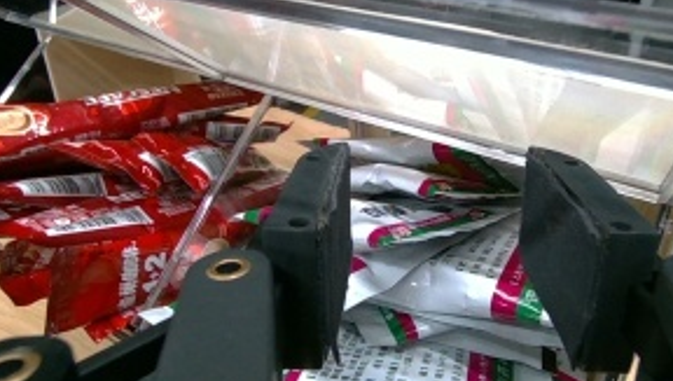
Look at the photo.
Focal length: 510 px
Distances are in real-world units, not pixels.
spatial distance point [372, 358] to point [564, 372] = 0.06 metres
depth at point [199, 164] = 0.18 metres
depth excess of point [354, 178] over point [419, 279] = 0.02 metres
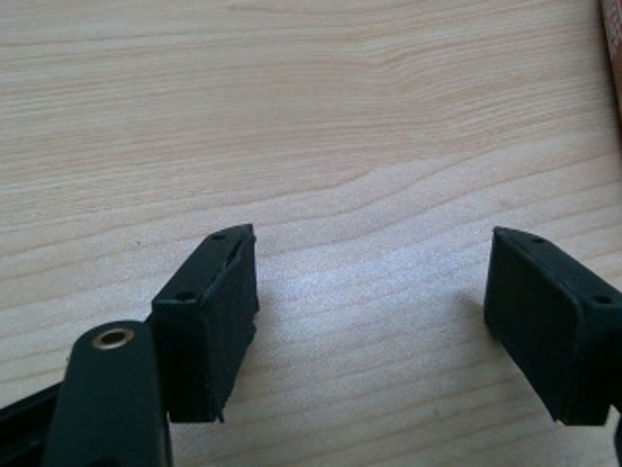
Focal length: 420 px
spatial distance point [315, 376] to point [41, 74] = 0.15 metres
depth at point [350, 380] = 0.10 metres
depth excess of point [22, 57] over point [249, 250] = 0.07 metres
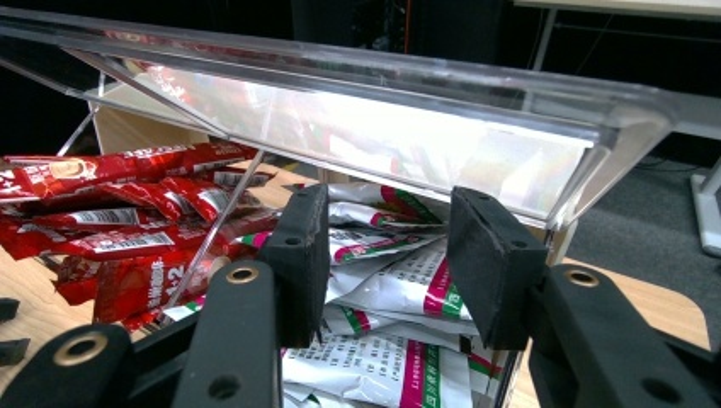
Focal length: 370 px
spatial distance point [674, 269] to point [572, 62] = 0.98 metres
depth at point [674, 269] = 1.22 metres
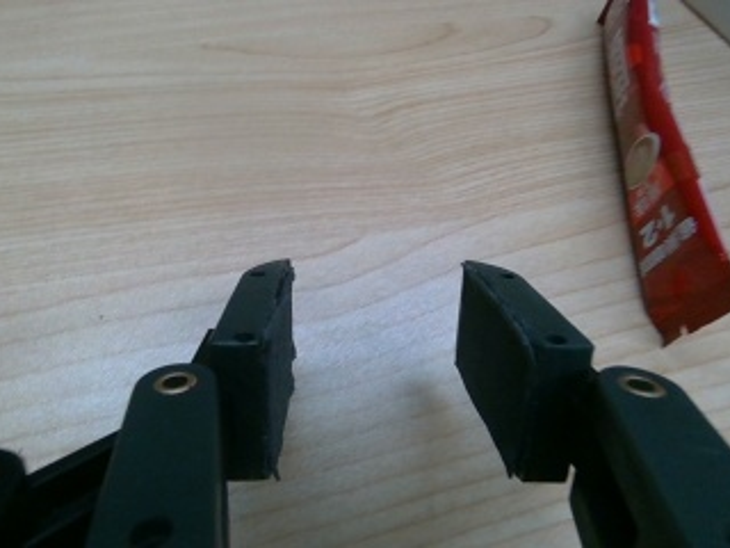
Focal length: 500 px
spatial distance point [496, 81] to the single red sachet at [669, 192] = 0.08 metres
depth at the single red sachet at [669, 192] = 0.14 metres
